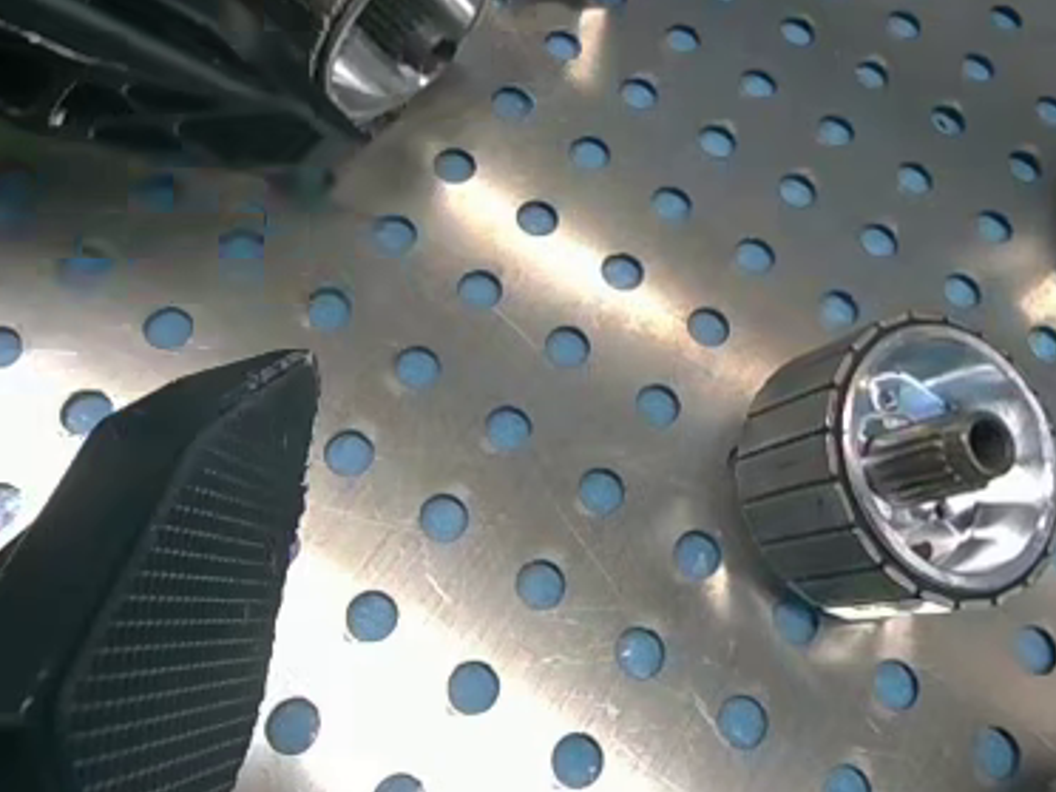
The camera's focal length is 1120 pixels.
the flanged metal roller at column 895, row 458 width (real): 0.040 m
